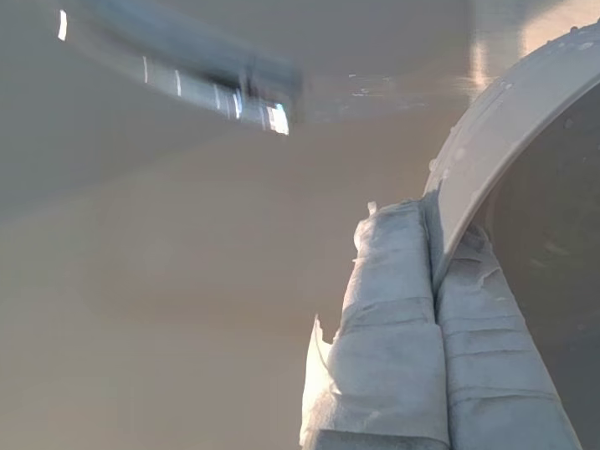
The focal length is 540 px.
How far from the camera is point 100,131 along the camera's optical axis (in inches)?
21.36

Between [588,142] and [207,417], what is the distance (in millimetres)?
523

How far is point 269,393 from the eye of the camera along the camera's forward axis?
0.579 metres

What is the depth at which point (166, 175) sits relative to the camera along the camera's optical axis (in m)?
0.549

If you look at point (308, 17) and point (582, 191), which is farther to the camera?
point (308, 17)

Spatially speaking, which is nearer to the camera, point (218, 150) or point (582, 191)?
point (582, 191)

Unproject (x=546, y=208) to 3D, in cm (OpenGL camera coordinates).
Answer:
(7.6, 0.5, -15.8)

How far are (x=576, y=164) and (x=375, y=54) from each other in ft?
1.372

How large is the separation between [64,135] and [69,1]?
0.120 m

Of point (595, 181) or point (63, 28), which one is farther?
point (63, 28)

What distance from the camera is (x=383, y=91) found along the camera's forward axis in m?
0.544

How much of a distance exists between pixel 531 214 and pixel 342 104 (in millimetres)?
404

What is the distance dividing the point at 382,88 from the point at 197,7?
0.189 meters

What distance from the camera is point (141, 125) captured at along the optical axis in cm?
54.3

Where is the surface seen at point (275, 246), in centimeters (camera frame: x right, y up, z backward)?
(-2.3, -2.2, -56.0)

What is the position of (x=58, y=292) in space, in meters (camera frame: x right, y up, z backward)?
(-0.234, -0.067, -0.560)

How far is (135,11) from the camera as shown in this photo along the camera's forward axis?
20.89 inches

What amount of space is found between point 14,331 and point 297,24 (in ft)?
1.338

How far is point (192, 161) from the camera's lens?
548 millimetres

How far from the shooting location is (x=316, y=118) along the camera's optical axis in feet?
1.792

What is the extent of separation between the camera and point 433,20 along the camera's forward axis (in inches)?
21.14
